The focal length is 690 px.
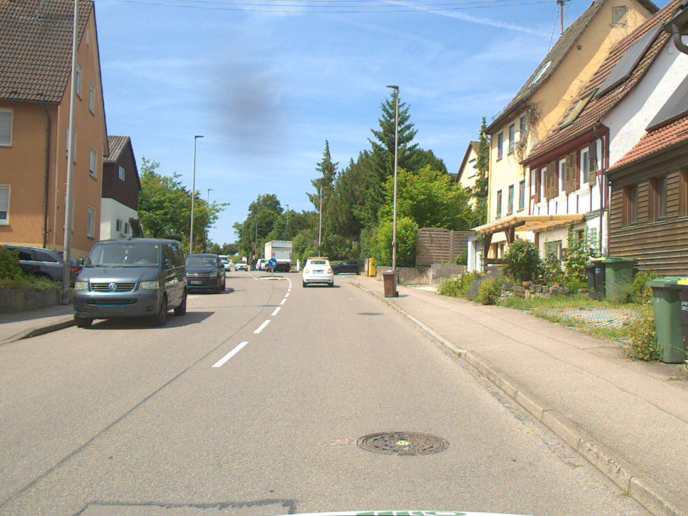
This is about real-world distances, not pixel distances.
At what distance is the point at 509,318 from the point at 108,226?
33.1 meters

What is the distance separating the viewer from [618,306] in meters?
15.8

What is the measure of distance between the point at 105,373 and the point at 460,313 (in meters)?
9.91

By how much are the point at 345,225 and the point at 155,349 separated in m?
42.7

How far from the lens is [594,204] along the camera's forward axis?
2041 centimetres

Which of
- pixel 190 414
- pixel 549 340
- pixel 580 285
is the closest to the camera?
pixel 190 414

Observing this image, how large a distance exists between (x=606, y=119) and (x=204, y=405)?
16.0 meters

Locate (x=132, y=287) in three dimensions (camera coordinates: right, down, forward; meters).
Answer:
(-4.54, 0.61, 15.17)

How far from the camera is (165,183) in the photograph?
53.8 meters

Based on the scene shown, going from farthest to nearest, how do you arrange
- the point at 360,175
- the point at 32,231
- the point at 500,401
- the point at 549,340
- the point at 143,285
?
1. the point at 360,175
2. the point at 32,231
3. the point at 143,285
4. the point at 549,340
5. the point at 500,401

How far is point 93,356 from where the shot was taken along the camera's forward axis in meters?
11.1

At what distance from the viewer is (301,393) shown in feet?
26.1

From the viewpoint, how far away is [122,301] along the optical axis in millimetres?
15186

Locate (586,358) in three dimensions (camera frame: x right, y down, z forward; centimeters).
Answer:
(331, 131, 935)

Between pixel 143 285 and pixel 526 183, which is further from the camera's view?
pixel 526 183

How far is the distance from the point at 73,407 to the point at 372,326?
361 inches

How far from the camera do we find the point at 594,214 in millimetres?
20119

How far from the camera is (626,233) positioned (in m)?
17.8

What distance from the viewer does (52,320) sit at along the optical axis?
15711 mm

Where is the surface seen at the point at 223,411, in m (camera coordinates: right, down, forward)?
(-1.21, 1.47, 7.06)

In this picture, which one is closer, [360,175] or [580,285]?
[580,285]

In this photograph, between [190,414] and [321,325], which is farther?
[321,325]

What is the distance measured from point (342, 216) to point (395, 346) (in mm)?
42233
